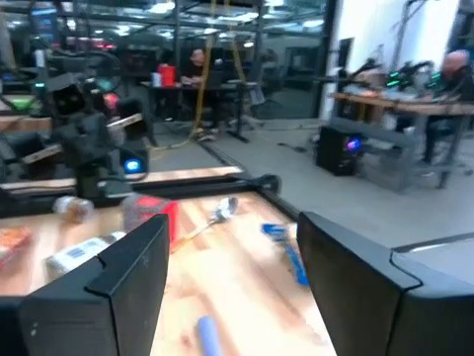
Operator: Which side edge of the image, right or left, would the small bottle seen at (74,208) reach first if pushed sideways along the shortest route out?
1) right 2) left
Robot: 2
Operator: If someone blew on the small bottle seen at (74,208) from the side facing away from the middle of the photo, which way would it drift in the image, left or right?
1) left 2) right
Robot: 2
